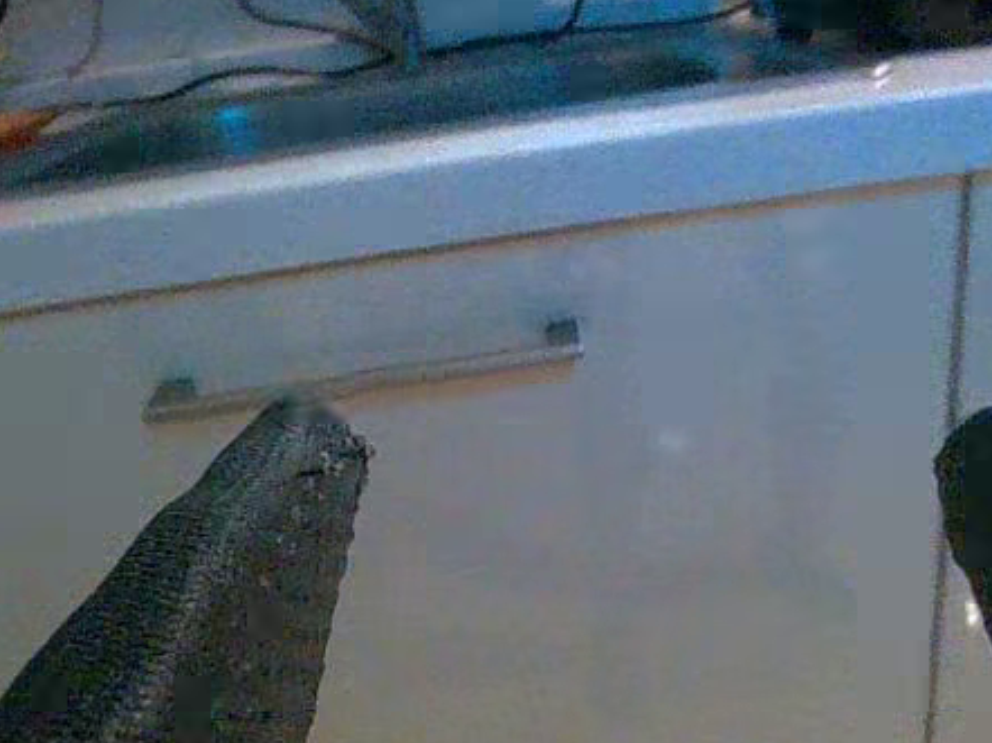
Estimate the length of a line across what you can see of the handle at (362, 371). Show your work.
Actual size ≈ 19.4 cm
Edge pixels: (146, 405), (579, 339)
Size in the image = √((579 - 146)² + (405 - 339)²) = 438 px
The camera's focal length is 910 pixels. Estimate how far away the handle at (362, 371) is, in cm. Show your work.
Depth = focal length · actual size / size in the image = 910 · 19.4 / 438 = 40.3 cm
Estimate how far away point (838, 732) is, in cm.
54.2
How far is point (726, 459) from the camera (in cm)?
45.2
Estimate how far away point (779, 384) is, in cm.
43.8
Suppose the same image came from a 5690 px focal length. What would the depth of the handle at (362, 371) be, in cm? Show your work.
Depth = focal length · actual size / size in the image = 5690 · 19.4 / 438 = 252.0 cm
